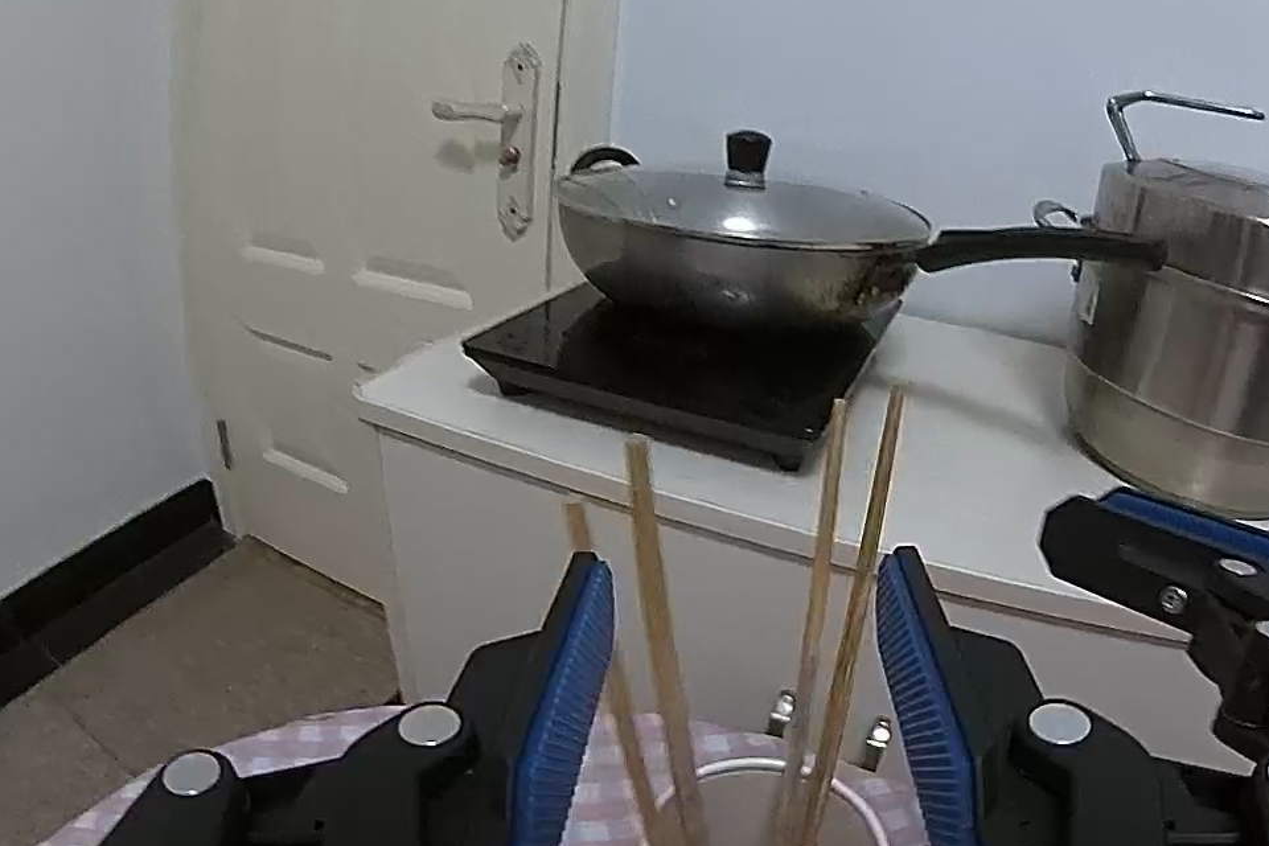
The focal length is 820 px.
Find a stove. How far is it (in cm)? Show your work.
Location: (750, 394)
Edge pixels: (469, 358), (846, 392)
Size in pixels = √((846 − 469)² + (392 − 358)²) = 379 px
Actual size ≈ 27.6 cm
Depth = focal length × actual size / size in pixels = 820 × 27.6 / 379 = 59.7 cm
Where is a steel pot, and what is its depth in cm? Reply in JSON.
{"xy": [1219, 377], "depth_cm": 50.3}
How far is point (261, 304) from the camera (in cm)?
129.1
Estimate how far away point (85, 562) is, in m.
1.20
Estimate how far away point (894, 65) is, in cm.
84.1
